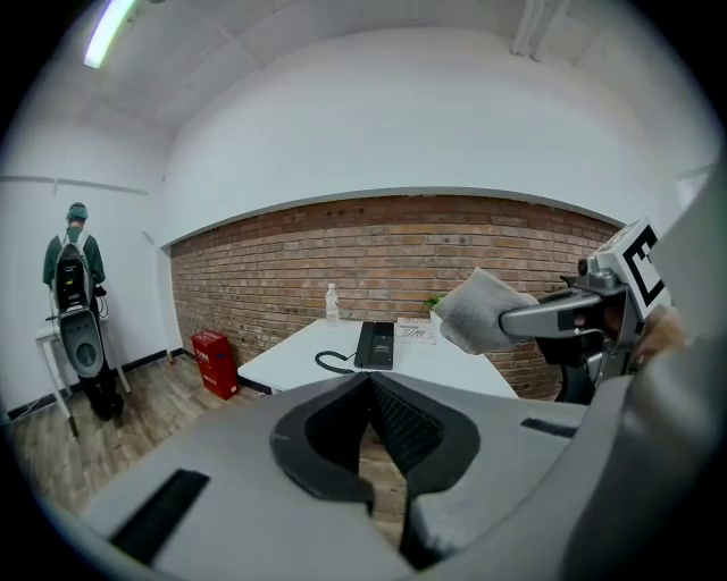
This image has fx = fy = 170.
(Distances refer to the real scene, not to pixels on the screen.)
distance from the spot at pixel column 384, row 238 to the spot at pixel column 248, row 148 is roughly 1.180 m
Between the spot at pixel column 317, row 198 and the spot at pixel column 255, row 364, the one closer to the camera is the spot at pixel column 255, row 364.
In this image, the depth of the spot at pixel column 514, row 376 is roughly 0.816 m.
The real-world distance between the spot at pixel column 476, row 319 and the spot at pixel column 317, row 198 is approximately 0.918 m.
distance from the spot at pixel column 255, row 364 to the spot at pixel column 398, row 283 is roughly 0.745 m
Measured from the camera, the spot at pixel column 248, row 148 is 0.859 m away.
